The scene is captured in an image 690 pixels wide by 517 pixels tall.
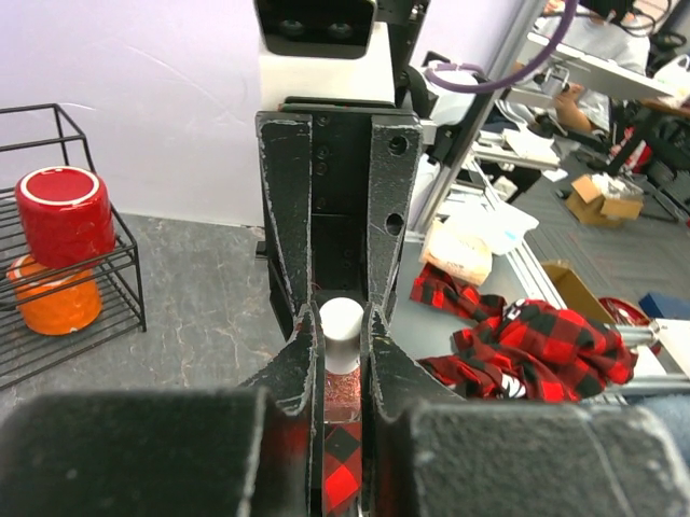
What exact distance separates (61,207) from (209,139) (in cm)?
35.1

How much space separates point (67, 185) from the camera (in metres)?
0.45

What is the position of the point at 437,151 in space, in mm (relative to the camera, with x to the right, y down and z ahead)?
(108, -137, 531)

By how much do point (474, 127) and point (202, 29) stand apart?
16.52 inches

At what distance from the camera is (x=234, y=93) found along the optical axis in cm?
68.6

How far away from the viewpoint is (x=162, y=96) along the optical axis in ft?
2.20

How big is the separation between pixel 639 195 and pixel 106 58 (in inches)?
131.31

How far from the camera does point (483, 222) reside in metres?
0.83

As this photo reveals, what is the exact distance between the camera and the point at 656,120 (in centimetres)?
314.3

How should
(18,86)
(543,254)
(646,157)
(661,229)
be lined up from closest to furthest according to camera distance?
(18,86)
(543,254)
(661,229)
(646,157)

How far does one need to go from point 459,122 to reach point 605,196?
9.093ft

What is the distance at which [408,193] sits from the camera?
0.582 feet

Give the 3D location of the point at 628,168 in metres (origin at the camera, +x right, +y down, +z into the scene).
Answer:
(2.389, -0.791, 3.613)

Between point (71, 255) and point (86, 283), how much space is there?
84 mm

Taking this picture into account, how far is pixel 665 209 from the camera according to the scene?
352.5 centimetres

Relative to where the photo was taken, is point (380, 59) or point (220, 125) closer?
point (380, 59)

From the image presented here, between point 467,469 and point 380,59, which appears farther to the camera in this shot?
point 380,59

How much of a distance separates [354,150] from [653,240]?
11.872 ft

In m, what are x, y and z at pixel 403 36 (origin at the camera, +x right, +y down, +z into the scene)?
(0.028, -0.119, 0.224)

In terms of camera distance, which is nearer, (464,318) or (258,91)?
(258,91)

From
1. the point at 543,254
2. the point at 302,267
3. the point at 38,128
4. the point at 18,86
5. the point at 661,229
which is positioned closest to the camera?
the point at 302,267

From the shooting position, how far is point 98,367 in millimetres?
543

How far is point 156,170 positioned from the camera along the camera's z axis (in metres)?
0.76
